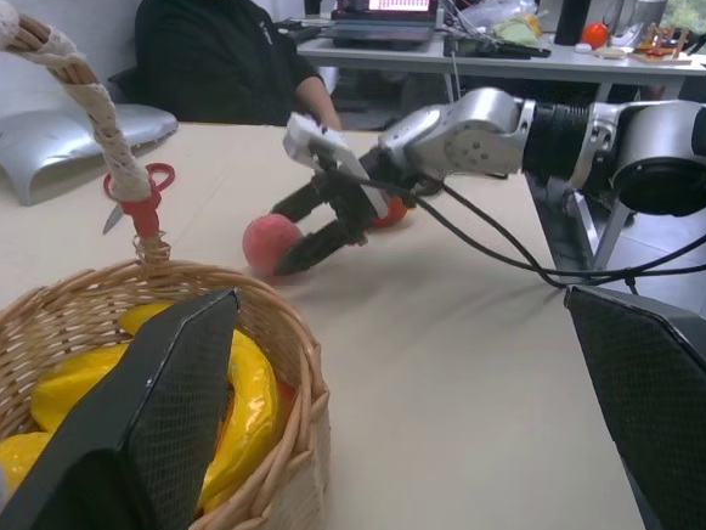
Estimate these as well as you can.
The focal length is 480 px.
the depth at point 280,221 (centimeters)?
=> About 43.2 centimeters.
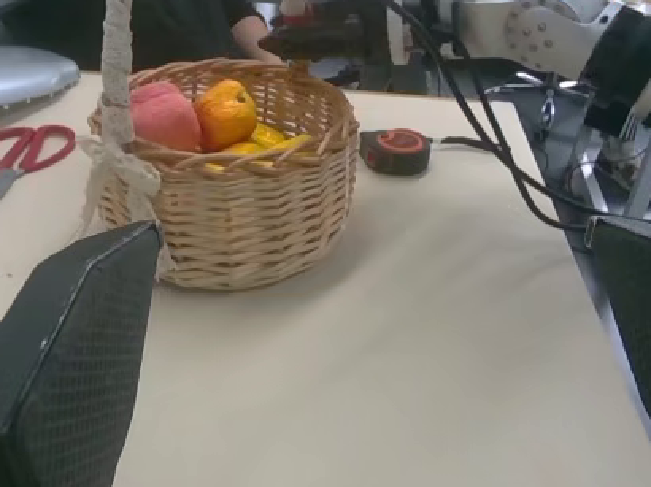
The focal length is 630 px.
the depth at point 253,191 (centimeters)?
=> About 38.6 centimeters.
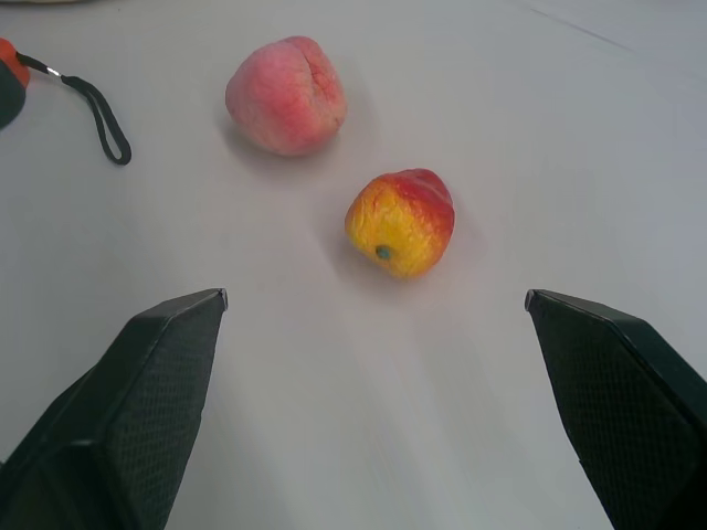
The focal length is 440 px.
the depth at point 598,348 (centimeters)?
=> About 7.5 centimeters.
